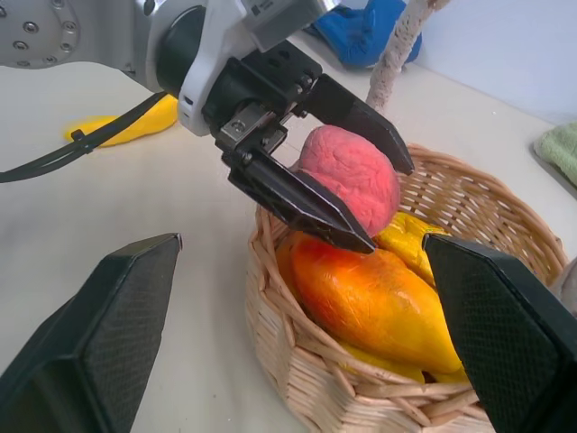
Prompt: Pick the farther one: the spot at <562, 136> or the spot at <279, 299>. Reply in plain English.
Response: Of the spot at <562, 136> and the spot at <279, 299>, the one with the larger depth is the spot at <562, 136>.

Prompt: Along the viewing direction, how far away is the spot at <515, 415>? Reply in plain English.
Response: From where the picture was taken, the spot at <515, 415> is about 6.4 cm away.

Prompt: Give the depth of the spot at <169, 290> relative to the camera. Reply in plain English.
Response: The spot at <169, 290> lies at roughly 9.5 cm from the camera.

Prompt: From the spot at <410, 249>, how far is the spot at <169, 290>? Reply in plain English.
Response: The spot at <410, 249> and the spot at <169, 290> sit about 21.9 cm from each other.

